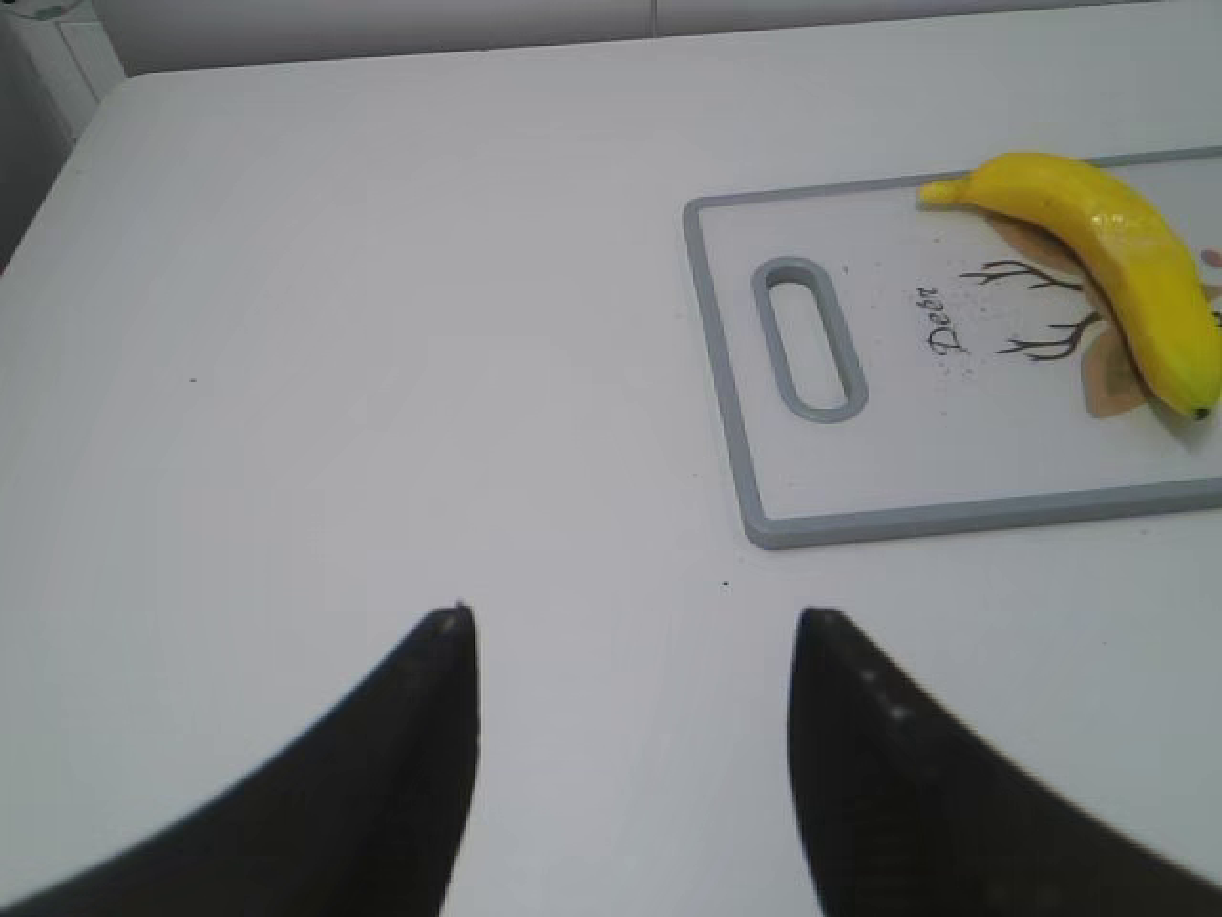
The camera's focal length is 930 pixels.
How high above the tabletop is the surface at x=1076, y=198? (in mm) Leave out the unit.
35

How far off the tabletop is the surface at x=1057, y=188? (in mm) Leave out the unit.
34

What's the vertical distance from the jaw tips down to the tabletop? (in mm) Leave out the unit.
224

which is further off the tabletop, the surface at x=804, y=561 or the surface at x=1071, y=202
surface at x=1071, y=202

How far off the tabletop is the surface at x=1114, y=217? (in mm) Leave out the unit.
37

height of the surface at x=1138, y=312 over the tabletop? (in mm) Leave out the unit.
28

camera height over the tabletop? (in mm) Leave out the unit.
338

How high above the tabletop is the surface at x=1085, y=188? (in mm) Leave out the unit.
37

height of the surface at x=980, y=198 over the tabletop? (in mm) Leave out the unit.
19

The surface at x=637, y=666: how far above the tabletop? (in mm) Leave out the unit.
0

